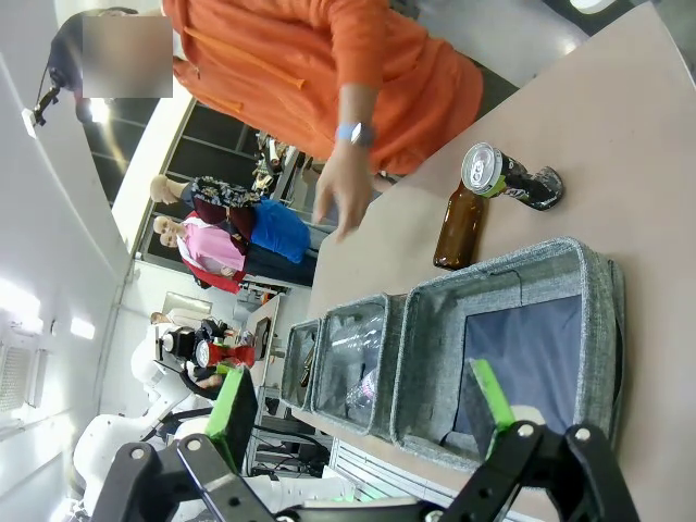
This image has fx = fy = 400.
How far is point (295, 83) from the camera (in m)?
0.694
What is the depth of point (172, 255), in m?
5.737
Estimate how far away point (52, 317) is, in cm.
282.5
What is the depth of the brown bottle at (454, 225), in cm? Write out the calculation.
Real span ~ 5.6 cm
Edge pixels: (442, 222), (478, 232)
Span in the image = sqrt((478 - 442)**2 + (232 - 222)**2) = 37 px
Distance from the camera = focal length * real span / span in the image = 400 * 5.6 / 37 = 60.5 cm
